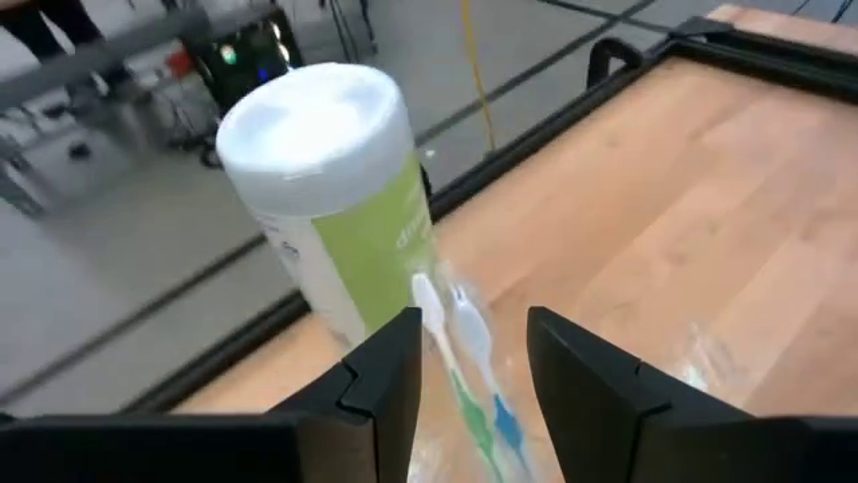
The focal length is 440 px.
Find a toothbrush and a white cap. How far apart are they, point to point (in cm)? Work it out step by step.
Toothbrush: at (431, 306), depth ≈ 22.2 cm
White cap: at (314, 142), depth ≈ 21.6 cm
Difference across the image ≈ 10.0 cm
Depth difference = 22.2 - 21.6 = 0.6 cm
Straight-line distance = √(difference across the image² + depth difference²) = √(10.0² + 0.6²) = 10.0 cm
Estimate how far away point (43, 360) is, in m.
1.539
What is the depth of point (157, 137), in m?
2.450
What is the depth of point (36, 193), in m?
2.267
